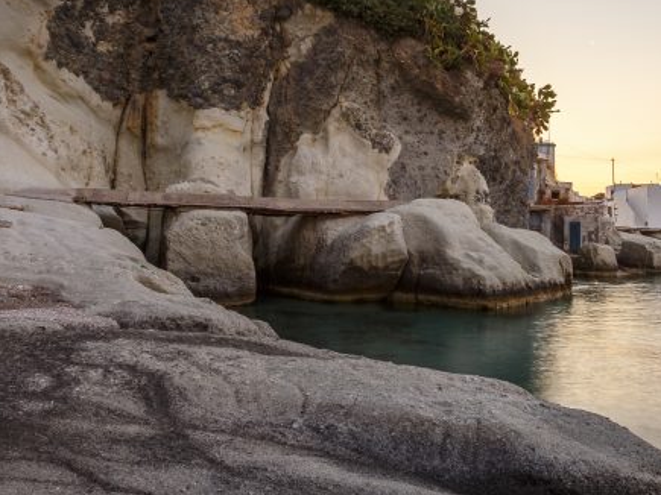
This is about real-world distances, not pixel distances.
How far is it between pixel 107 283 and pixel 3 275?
111 cm

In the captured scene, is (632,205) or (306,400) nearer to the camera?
(306,400)

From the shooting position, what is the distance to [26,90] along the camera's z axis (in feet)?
56.6

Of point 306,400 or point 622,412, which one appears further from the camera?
point 622,412

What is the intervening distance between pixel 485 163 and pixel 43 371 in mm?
20890

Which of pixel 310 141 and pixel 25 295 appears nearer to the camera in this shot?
pixel 25 295

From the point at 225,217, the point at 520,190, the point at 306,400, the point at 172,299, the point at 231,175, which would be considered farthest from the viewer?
the point at 520,190

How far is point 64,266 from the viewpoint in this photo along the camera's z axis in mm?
9637

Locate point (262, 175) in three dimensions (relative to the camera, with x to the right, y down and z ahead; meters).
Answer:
(-1.78, -2.00, 19.78)

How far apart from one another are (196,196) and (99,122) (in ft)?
16.0

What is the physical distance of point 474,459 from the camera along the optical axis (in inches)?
152

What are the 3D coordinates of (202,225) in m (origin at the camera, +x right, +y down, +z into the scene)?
(-2.57, -0.50, 15.37)

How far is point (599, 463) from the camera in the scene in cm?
372

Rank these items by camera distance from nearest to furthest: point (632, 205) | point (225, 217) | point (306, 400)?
point (306, 400), point (225, 217), point (632, 205)

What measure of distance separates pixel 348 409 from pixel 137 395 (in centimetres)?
116

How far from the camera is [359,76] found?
816 inches

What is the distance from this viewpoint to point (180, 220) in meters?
15.4

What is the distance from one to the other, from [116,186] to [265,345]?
14.1m

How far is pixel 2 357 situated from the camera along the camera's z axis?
4.68m

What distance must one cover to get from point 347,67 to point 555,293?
28.2 ft

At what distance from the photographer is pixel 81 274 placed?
30.9ft

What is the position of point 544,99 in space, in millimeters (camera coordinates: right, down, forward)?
(7946, -5485, 25639)

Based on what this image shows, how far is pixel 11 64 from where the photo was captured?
17100 millimetres
